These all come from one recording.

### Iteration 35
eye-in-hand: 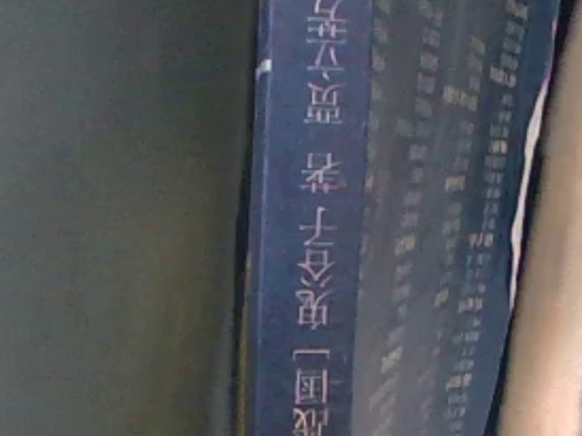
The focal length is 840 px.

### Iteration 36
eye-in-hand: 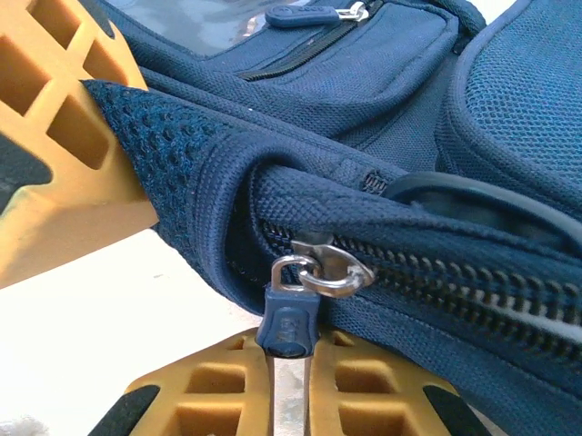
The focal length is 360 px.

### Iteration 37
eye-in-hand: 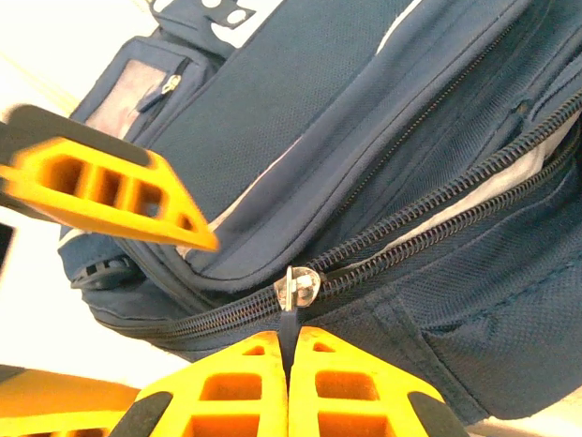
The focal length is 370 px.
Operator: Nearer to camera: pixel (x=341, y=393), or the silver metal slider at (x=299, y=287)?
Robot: pixel (x=341, y=393)
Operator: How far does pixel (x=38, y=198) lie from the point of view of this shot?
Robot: 98 mm
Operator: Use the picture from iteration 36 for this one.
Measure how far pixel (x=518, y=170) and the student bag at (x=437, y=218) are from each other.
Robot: 43 mm
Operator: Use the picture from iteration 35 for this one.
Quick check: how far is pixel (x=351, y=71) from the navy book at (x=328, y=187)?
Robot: 9 mm
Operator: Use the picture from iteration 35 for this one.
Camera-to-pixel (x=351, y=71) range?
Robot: 63 mm
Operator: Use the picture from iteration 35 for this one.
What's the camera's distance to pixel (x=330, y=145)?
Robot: 63 mm
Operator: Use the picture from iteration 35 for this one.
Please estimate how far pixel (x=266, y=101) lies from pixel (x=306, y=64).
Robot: 4 mm
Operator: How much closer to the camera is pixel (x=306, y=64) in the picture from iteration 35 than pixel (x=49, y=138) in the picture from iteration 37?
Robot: 39 mm
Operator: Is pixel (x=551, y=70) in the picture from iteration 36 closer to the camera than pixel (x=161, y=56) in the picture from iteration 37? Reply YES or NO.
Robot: YES
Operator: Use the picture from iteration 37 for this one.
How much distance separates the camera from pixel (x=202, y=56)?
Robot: 278 mm
